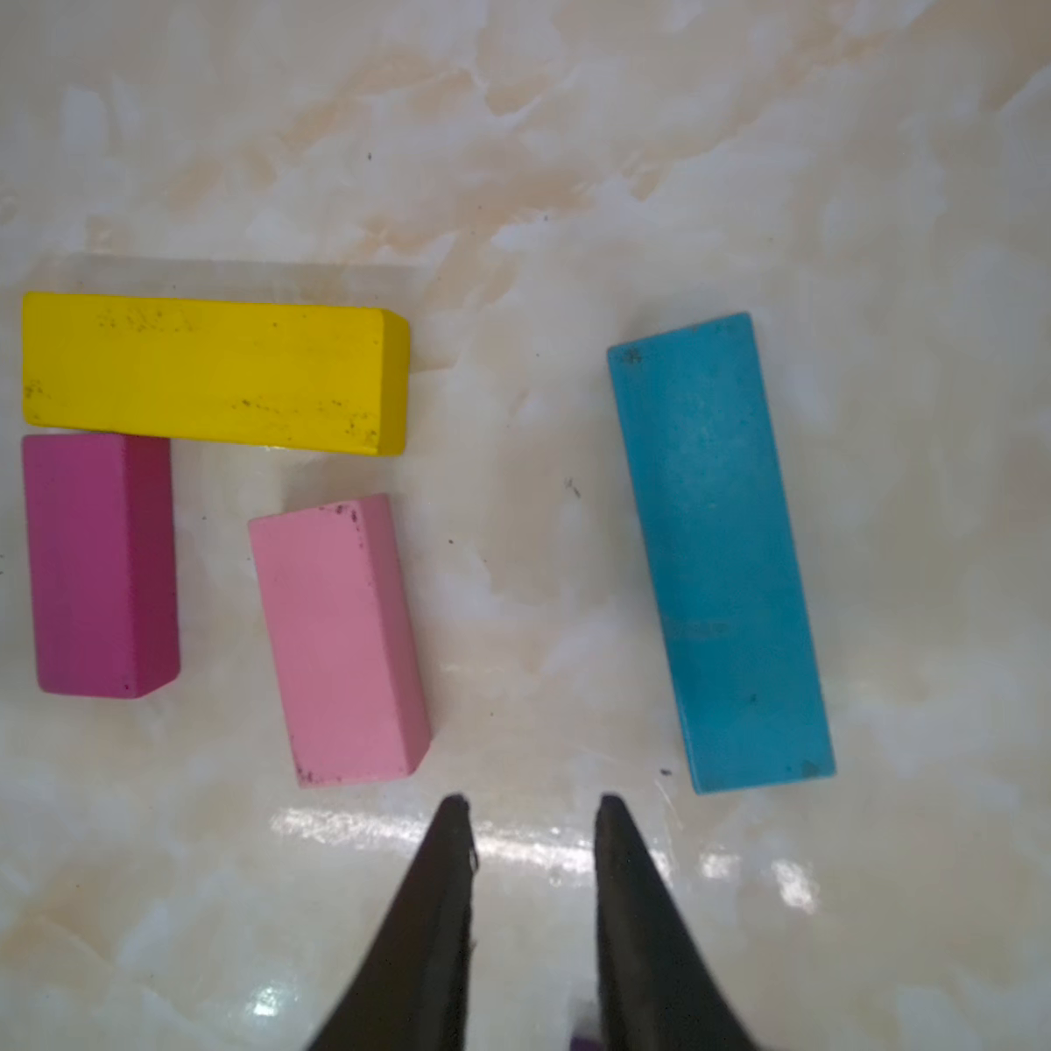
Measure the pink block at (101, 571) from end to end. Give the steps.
Physical size ≈ 6.0 cm
Edges: (95, 434), (107, 696)
Size in pixels = √((107 − 95)² + (696 − 434)²) = 262 px
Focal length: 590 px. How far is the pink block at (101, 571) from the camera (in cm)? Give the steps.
Depth = focal length × physical size ÷ size in pixels = 590 × 6.0 ÷ 262 = 13.5 cm
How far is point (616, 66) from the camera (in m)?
0.13
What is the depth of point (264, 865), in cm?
15.8
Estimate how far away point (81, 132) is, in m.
0.15
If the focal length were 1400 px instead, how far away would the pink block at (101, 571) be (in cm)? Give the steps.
Depth = focal length × physical size ÷ size in pixels = 1400 × 6.0 ÷ 262 = 32.1 cm
